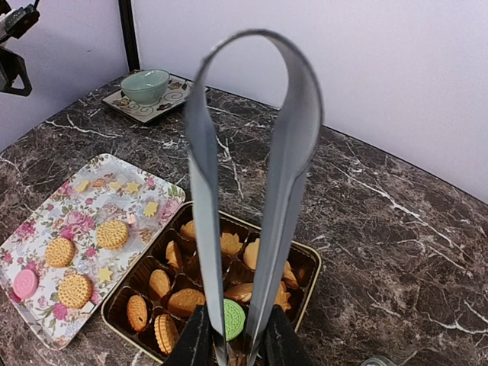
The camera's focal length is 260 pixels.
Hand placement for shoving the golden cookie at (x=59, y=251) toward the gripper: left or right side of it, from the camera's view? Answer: left
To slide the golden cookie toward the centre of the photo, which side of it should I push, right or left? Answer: left
